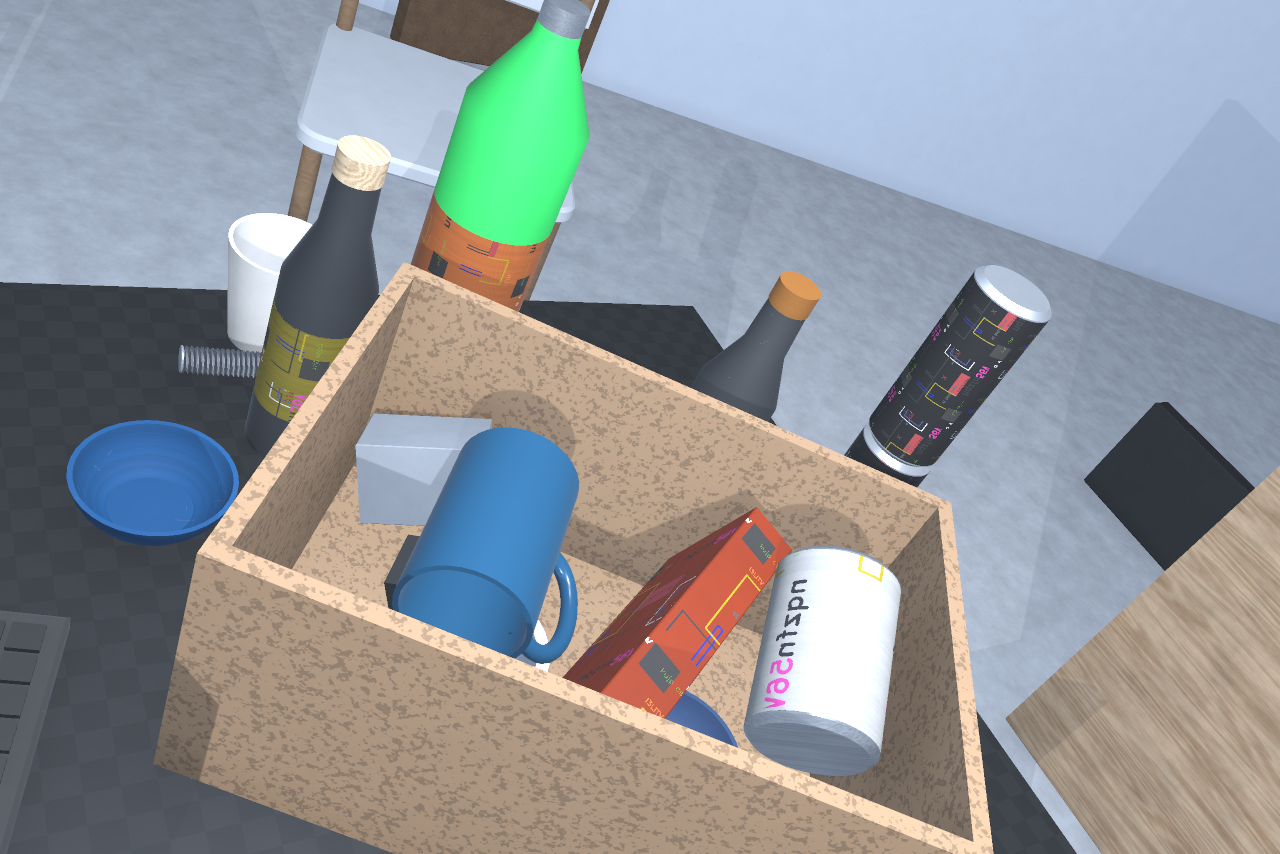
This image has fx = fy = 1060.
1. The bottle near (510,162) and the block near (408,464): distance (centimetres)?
roughly 20.8 centimeters
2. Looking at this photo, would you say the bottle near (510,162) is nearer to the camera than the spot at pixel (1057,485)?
yep
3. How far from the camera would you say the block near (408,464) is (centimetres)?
roughly 65.2 centimeters
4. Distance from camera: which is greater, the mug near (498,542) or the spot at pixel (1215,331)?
the spot at pixel (1215,331)
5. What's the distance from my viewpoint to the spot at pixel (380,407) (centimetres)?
roughly 70.5 centimeters
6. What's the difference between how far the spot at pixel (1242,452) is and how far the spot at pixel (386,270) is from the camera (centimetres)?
roughly 101.8 centimeters
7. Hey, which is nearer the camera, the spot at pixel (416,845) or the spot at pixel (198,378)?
the spot at pixel (416,845)
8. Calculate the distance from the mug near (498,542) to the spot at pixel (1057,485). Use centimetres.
roughly 236.7 centimeters
